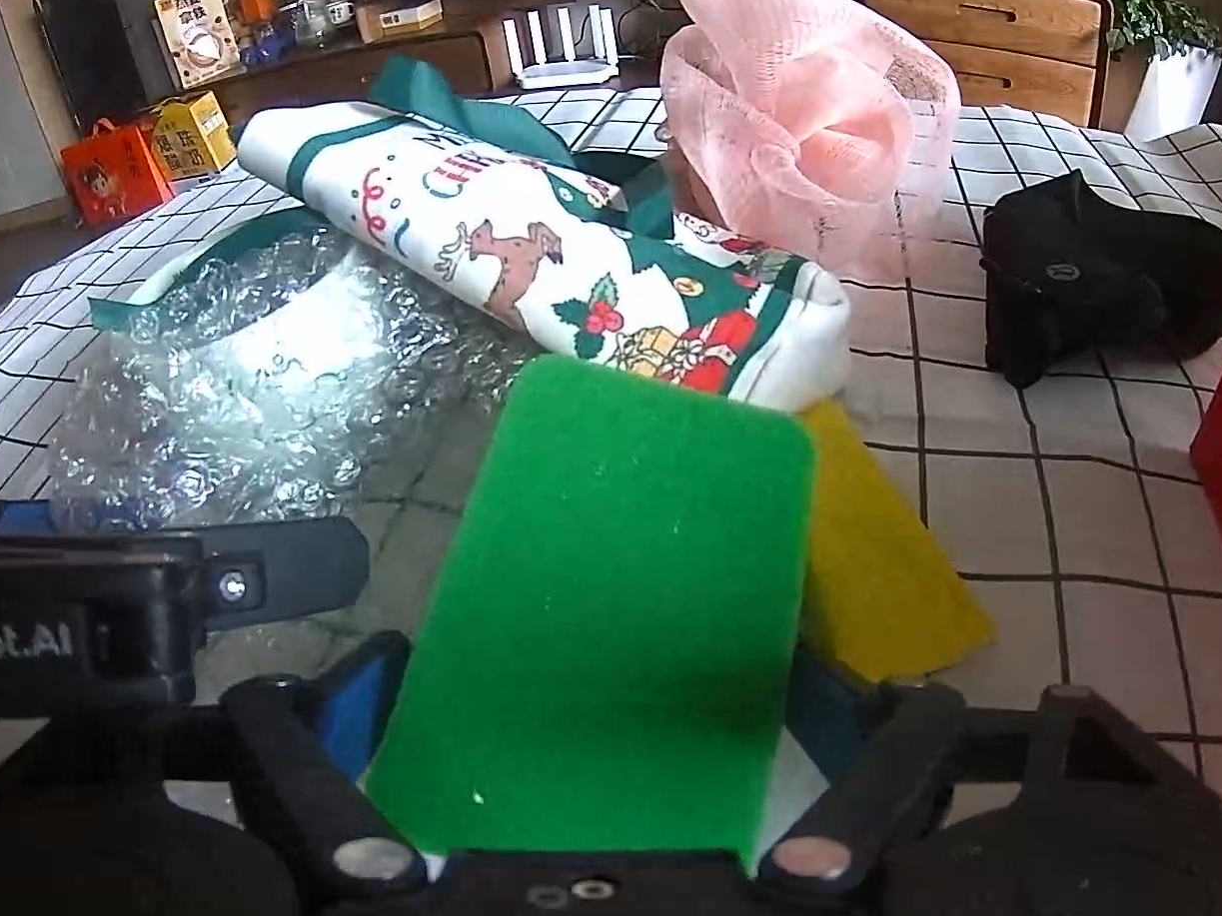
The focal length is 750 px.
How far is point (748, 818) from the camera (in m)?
0.118
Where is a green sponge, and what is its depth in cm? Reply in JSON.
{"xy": [592, 694], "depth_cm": 12.8}
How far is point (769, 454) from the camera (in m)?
0.155
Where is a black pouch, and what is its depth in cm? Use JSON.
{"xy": [1080, 270], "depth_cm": 22.1}
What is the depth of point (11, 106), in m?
1.913
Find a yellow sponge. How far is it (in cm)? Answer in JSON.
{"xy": [886, 603], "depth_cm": 16.6}
